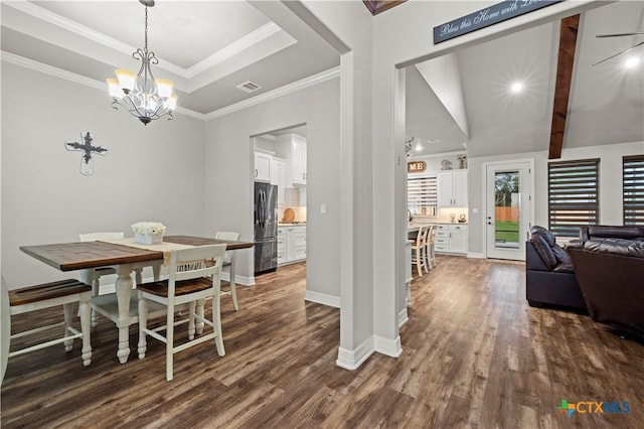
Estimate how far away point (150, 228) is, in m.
2.73
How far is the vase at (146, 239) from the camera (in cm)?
277.3
